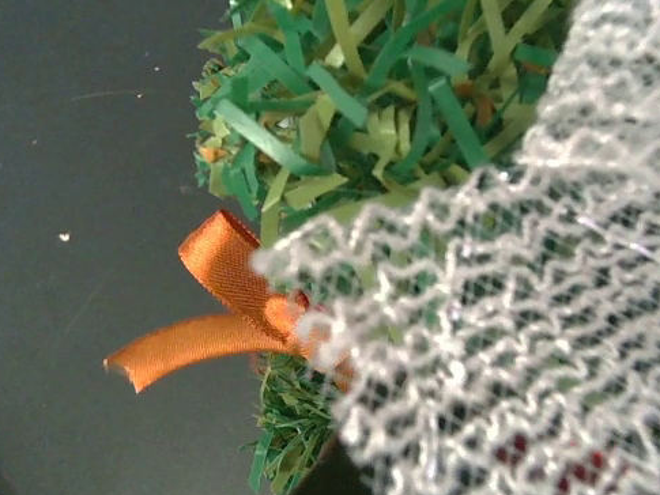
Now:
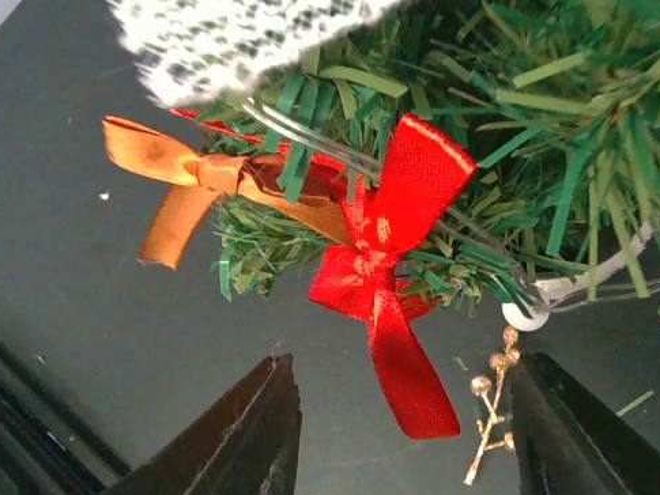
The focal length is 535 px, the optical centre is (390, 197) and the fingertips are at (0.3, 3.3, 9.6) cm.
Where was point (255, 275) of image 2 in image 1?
[296, 473]
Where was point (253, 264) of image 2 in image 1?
[294, 458]
